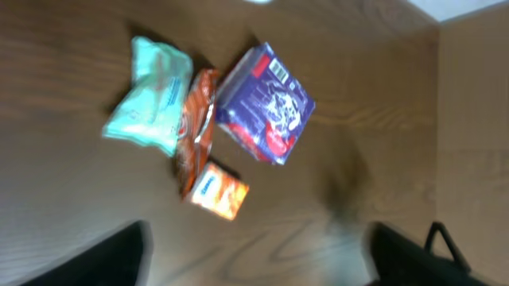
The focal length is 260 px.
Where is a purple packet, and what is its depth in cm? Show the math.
Location: (266, 104)
Endpoints: (230, 73), (300, 134)
Size in pixels = √((300 − 230)² + (134 − 73)²) = 93 px
Actual size ≈ 13.3 cm
Distance from the camera = focal length × actual size / size in pixels = 260 × 13.3 / 93 = 37.2 cm
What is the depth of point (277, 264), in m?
0.443
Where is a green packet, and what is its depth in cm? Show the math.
Location: (144, 123)
Endpoints: (137, 144), (166, 44)
Size in pixels = √((166 − 137)² + (144 − 44)²) = 104 px
Actual size ≈ 11.4 cm
Distance from the camera = focal length × actual size / size in pixels = 260 × 11.4 / 104 = 28.5 cm
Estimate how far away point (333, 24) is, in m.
0.518
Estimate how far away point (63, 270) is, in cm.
6.0
